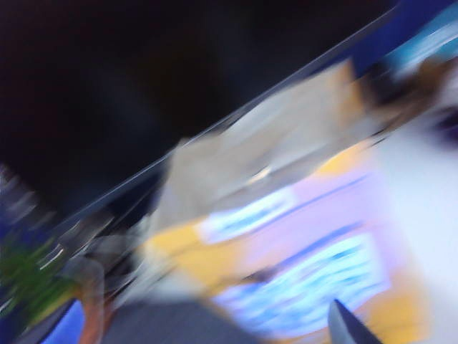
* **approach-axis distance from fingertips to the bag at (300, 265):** 11 centimeters
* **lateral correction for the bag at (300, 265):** right
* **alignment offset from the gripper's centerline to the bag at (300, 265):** right 6 centimeters, then down 9 centimeters
